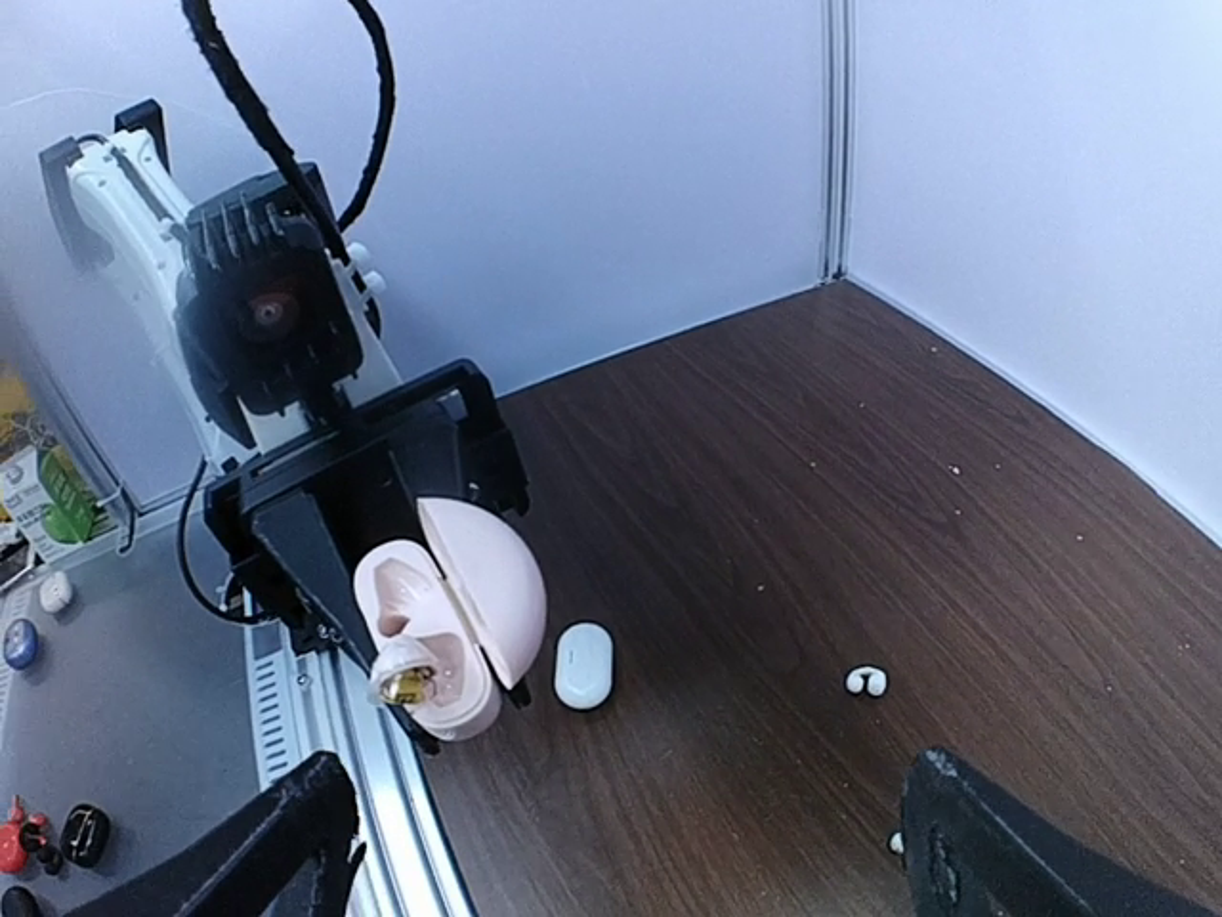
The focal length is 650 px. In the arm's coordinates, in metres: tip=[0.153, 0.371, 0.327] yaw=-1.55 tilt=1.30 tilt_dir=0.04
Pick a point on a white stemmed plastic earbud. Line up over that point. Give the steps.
White stemmed plastic earbud: at (867, 679)
Spot straight below the gripper: below the picture
Offset right in the picture ≈ 0.140 m
Offset up in the picture ≈ 0.185 m
Picture right, in the arm's axes = (cos(yaw), sin(yaw)) = (cos(-1.55), sin(-1.55)) = (0.021, -1.000)
Picture up, in the arm's axes = (-sin(yaw), cos(yaw)) = (1.000, 0.021)
Move = offset right × picture right + offset up × picture up = 0.140 × (0.021, -1.000) + 0.185 × (1.000, 0.021) = (0.188, -0.136) m
Goal = tip + move = (0.153, 0.371) + (0.188, -0.136) = (0.341, 0.235) m
Length of the move = √(0.188² + (-0.136)²) = 0.232 m
Lined up to begin with (within 0.02 m)? 0.232 ≥ 0.02, so no
